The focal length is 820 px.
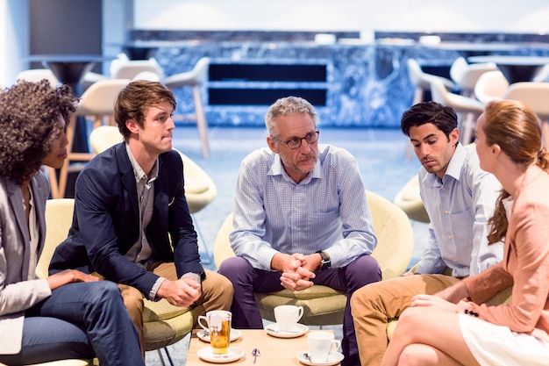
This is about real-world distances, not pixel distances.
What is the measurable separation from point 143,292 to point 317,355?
75 centimetres

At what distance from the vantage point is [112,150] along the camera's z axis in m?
3.15

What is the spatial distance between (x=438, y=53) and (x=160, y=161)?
9280 millimetres

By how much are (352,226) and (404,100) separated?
888 centimetres

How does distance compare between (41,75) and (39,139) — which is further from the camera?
(41,75)

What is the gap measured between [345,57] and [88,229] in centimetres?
928

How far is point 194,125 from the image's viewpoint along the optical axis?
12.6m

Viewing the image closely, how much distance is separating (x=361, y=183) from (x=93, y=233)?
1.11 metres

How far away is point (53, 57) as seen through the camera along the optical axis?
25.9ft

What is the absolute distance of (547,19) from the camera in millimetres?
13641

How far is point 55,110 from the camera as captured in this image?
254 cm

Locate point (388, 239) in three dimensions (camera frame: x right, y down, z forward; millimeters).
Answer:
(500, 247, 3623)

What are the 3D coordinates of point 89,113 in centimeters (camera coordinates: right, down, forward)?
(-154, -58, 684)

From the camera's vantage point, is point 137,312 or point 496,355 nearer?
point 496,355

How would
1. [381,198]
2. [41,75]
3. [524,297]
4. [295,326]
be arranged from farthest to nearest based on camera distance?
[41,75] → [381,198] → [295,326] → [524,297]

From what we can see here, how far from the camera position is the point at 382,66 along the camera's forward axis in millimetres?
11844

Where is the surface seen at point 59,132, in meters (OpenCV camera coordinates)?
(-0.67, -0.16, 2.57)

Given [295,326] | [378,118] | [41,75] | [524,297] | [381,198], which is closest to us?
[524,297]

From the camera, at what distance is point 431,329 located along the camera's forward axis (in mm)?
2469

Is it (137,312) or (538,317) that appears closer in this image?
(538,317)

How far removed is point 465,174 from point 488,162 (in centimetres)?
64

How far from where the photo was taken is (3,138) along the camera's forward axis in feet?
7.96

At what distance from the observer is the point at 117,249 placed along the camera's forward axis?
120 inches
